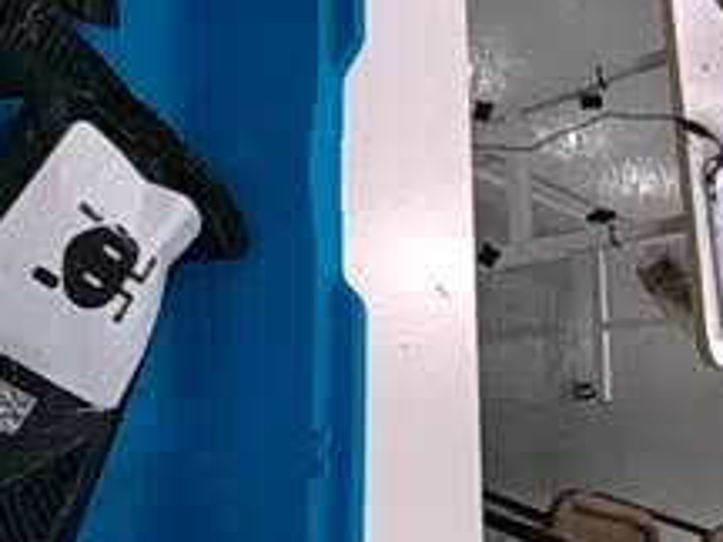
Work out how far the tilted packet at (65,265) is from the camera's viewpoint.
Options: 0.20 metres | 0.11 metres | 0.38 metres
0.20 metres
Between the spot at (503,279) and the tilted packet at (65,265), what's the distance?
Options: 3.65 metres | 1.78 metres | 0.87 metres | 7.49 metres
1.78 metres
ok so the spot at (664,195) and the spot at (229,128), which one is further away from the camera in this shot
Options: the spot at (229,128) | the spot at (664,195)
the spot at (664,195)
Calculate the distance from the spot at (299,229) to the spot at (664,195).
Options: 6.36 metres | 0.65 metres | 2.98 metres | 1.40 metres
2.98 metres
